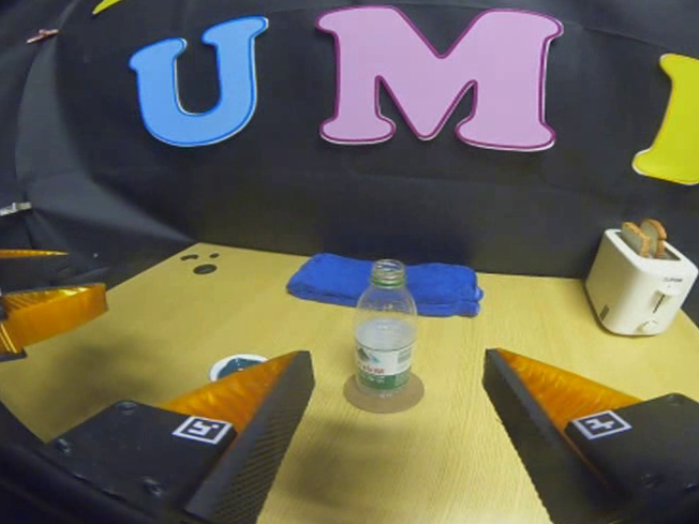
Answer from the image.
the bottle located at (385,339) measured width = 0.059 metres
the round coaster located at (383,394) camera distance = 0.372 metres
the white toaster located at (641,286) vs the bottle located at (385,339) farther = the white toaster
